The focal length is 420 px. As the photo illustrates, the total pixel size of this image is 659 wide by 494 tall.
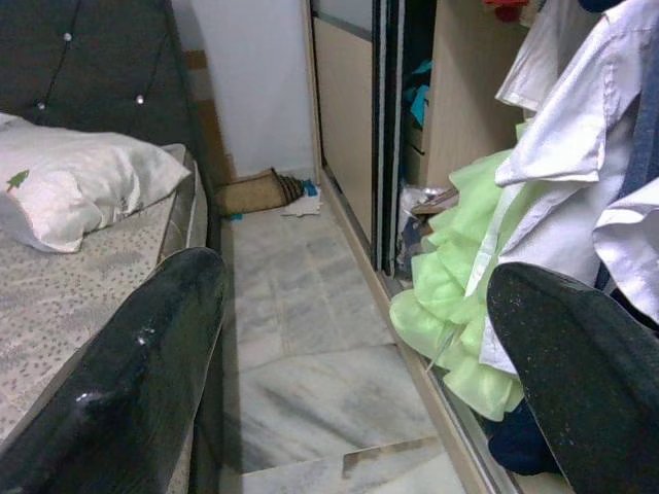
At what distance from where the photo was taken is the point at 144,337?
0.063m

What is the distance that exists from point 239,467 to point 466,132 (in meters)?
0.918

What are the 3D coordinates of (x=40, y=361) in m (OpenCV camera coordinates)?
(-0.415, 0.171, 0.594)

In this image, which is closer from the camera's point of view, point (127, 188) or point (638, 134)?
point (638, 134)

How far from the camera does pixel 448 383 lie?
0.683m

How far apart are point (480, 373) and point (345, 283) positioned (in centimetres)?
69.8

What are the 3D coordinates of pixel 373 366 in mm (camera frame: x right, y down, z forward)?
(99, 308, 1039)

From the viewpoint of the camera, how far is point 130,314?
2.67 inches

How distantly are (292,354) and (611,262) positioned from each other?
0.830 metres

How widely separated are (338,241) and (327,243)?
3.8 cm

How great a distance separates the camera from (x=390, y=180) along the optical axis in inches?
41.51

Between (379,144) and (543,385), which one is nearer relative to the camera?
(543,385)

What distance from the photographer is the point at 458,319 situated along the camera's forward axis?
686 mm

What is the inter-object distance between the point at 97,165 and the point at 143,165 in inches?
3.89

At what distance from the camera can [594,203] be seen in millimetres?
483

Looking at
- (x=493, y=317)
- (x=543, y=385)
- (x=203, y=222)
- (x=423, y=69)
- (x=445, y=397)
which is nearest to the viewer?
(x=543, y=385)

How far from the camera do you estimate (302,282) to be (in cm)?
133.4

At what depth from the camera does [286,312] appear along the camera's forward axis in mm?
1227

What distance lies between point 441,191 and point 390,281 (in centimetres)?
28.5

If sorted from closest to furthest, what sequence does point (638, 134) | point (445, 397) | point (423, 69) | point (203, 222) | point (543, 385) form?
point (543, 385), point (638, 134), point (445, 397), point (423, 69), point (203, 222)

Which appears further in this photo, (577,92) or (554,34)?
(554,34)

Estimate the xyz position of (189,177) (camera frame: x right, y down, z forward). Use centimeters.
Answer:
(-39.3, -17.7, 115.5)

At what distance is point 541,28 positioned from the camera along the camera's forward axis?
614 millimetres
